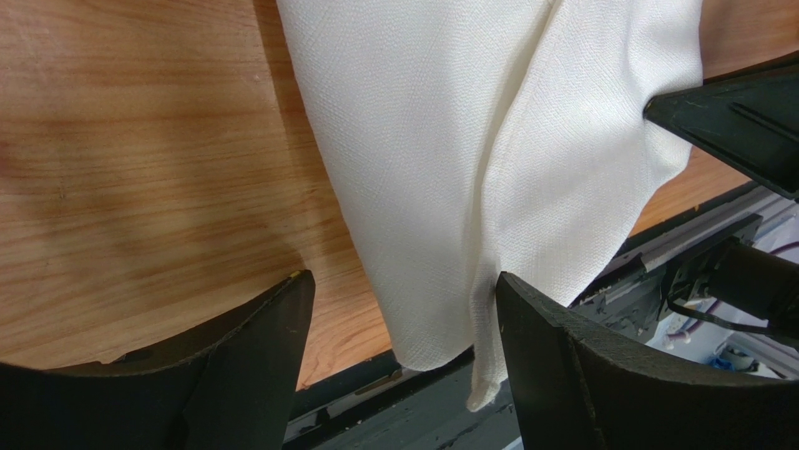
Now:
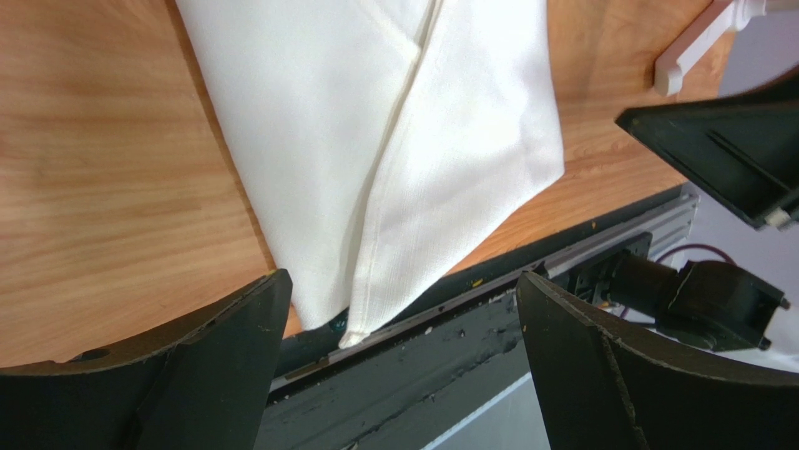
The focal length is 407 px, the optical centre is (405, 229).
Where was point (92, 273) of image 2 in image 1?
[140, 312]
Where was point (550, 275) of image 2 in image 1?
[647, 269]
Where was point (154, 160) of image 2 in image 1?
[208, 169]
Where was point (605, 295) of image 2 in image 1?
[703, 290]
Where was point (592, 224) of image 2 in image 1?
[696, 206]
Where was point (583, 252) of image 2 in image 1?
[686, 241]
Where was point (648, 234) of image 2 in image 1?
[757, 216]
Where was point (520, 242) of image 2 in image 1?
hidden
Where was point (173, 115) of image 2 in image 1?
[231, 107]
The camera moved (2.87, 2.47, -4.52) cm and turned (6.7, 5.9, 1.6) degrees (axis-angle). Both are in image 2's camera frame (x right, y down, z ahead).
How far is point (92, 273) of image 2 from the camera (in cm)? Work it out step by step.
Match in image 1: (140, 312)
Lens distortion: small
Corrected for the turn = (140, 312) rotated by (-6.7, -5.9, -1.6) degrees = (68, 381)
Disparity in y = 381 - 273 = 108 px
Pixels from centre = 381 - 229 = 152 px
Depth = (focal length * move down - pixels from centre * move ahead) / disparity = (407 * 2.47 - 152 * (-4.52)) / 108 = (1005.29 - (-687.04)) / 108 = 1692.33 / 108 = 15.7 cm
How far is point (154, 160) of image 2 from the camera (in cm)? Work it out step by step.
Match in image 1: (208, 169)
Lens distortion: small
Corrected for the turn = (208, 169) rotated by (-6.7, -5.9, -1.6) degrees = (155, 221)
Disparity in y = 221 - 160 = 61 px
Pixels from centre = 221 - 229 = -8 px
Depth = (focal length * move down - pixels from centre * move ahead) / disparity = (407 * 2.47 - (-8) * (-4.52)) / 61 = (1005.29 - 36.16) / 61 = 969.13 / 61 = 15.9 cm
